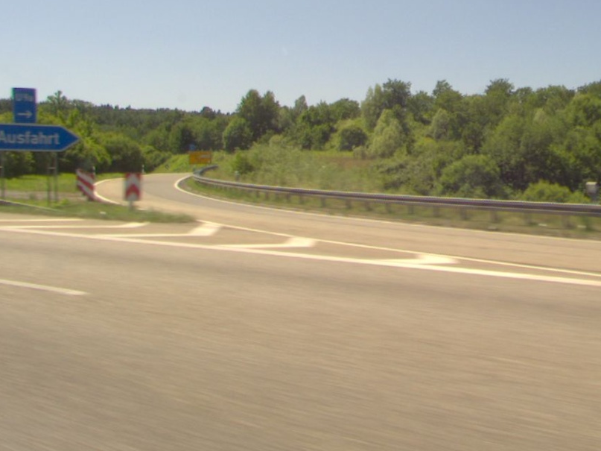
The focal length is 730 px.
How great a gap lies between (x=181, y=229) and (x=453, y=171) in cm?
6265

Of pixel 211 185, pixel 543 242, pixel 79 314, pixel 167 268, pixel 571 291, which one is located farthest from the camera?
pixel 211 185

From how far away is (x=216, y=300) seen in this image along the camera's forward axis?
8209mm

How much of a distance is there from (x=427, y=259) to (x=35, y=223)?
10.8 metres

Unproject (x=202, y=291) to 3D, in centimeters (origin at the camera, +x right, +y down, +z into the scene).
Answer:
(-108, 72, 880)

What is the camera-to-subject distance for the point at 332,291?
8.62m

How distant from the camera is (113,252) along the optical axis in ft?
41.4

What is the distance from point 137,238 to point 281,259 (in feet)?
13.9

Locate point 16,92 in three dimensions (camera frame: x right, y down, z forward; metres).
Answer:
(-10.11, -4.71, 28.28)

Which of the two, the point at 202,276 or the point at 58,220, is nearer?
the point at 202,276

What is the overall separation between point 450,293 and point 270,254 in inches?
170

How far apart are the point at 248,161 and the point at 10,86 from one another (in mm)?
33750

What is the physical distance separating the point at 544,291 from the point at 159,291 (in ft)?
14.5

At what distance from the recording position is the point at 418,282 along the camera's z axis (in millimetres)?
9079

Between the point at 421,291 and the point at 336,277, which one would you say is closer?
the point at 421,291

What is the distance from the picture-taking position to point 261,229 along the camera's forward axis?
16.6m

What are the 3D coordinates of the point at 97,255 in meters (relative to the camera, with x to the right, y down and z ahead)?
(-3.09, 0.42, 12.18)

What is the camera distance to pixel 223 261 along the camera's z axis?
37.0ft

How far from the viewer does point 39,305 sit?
8.23 m

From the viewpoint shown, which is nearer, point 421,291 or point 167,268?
point 421,291

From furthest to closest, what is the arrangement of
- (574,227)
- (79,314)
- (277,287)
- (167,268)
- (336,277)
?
(574,227) → (167,268) → (336,277) → (277,287) → (79,314)

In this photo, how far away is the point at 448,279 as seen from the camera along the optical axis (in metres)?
9.21

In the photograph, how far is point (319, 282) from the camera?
363 inches
